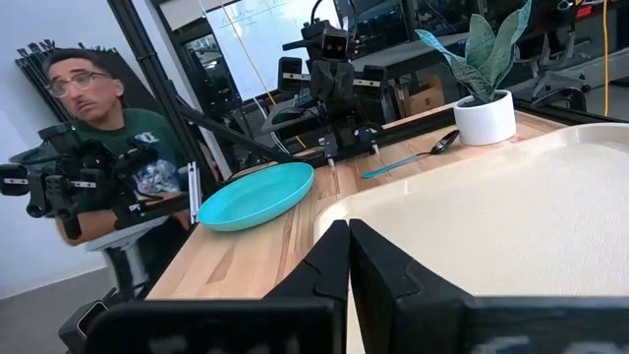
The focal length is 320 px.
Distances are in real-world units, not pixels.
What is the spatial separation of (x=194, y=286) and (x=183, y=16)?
345.6 cm

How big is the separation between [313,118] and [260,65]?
2.193 metres

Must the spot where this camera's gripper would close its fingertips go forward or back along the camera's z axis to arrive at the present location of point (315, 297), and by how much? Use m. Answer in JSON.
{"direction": "back", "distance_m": 0.051}

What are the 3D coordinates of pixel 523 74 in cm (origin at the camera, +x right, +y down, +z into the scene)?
(187.0, -95.2, 294.2)

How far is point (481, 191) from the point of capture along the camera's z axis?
0.434m

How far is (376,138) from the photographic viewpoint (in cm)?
75.2

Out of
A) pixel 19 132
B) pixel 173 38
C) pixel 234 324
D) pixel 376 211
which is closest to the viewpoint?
pixel 234 324

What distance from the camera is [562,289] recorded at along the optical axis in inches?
10.21

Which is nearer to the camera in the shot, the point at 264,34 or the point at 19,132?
the point at 19,132

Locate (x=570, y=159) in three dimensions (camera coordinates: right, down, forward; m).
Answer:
(0.340, -0.023, 0.433)

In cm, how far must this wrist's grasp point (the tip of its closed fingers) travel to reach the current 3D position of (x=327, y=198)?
47.3

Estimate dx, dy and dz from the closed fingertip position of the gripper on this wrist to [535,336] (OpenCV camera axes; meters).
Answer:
(0.014, 0.000, -0.073)

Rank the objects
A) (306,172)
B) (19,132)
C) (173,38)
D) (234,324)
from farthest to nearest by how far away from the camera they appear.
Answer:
(173,38) > (19,132) > (306,172) > (234,324)

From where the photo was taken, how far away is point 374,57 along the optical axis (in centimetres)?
136.5

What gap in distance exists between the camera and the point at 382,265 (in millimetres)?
72

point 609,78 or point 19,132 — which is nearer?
point 19,132

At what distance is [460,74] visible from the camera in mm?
549

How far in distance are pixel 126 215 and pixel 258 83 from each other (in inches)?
97.36

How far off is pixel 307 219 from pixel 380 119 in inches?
25.97

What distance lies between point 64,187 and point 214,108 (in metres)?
3.091

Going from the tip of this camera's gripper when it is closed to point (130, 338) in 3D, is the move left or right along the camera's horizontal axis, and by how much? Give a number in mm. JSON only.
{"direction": "left", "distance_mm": 32}

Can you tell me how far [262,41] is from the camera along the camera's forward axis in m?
2.920

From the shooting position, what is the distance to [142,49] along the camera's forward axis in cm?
65.6

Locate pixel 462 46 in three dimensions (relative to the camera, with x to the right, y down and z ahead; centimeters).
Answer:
(44.9, -41.6, 101.6)

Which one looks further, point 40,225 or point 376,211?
point 40,225

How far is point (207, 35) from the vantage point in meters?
3.224

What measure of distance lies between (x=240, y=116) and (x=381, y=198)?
3251mm
